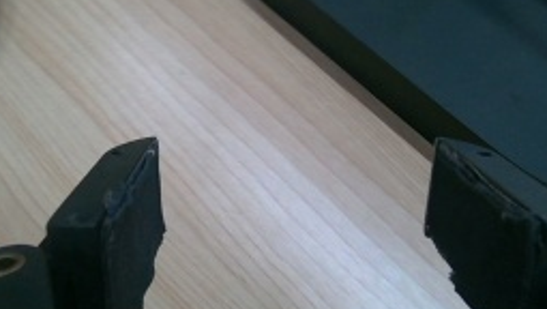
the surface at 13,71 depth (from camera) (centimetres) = 23.0
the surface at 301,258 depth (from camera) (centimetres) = 20.6
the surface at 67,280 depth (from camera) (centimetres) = 6.4
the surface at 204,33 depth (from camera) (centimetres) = 24.5
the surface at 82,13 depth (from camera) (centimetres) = 24.5
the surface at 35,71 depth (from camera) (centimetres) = 23.1
